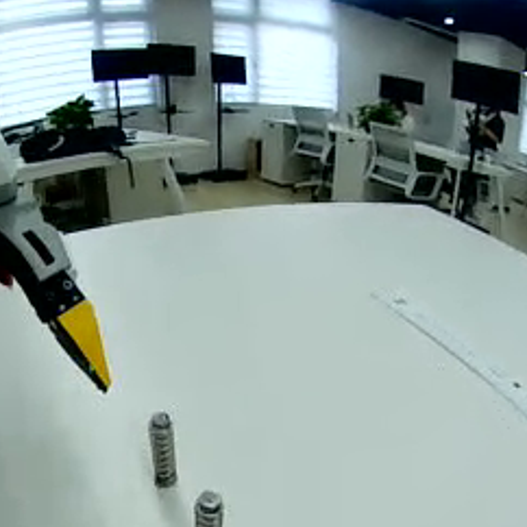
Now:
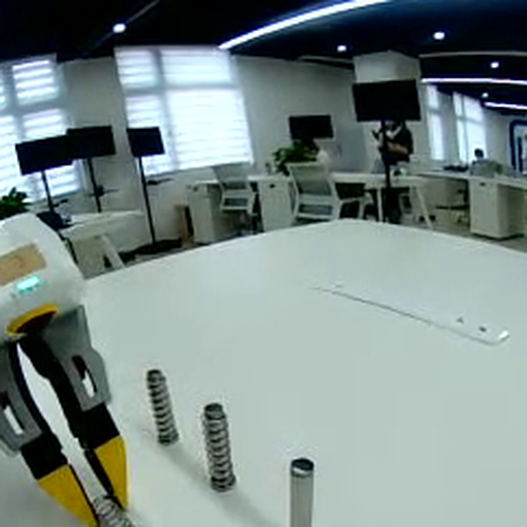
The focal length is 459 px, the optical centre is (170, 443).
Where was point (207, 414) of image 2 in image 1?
[203, 506]
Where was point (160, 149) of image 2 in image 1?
[242, 78]
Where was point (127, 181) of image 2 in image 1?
[202, 105]
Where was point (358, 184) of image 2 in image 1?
[439, 160]
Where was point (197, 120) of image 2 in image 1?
[285, 57]
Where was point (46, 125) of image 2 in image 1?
[127, 36]
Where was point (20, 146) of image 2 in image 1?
[96, 53]
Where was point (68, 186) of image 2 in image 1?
[140, 99]
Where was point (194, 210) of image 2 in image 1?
[267, 146]
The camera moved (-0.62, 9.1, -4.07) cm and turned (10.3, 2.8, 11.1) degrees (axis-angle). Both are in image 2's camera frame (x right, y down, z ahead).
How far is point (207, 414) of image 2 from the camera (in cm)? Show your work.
Same point in image 1: (203, 506)
Lens distortion: small
Corrected for the turn = (203, 506) rotated by (-10.3, -2.8, -11.1) degrees = (202, 587)
Shift in y = 587 - 414 = 173 px
Pixels from centre = 587 - 443 = 144 px
Depth = (focal length · move down - pixels from centre · move ahead) / shift = (459 · 9.1 - 144 · (-4.07)) / 173 = (4176.9 - (-586.08)) / 173 = 4762.98 / 173 = 27.5 cm
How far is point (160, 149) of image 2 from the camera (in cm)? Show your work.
Same point in image 1: (242, 78)
Lens distortion: too large to triangulate
Estimated depth ≈ 421.1 cm
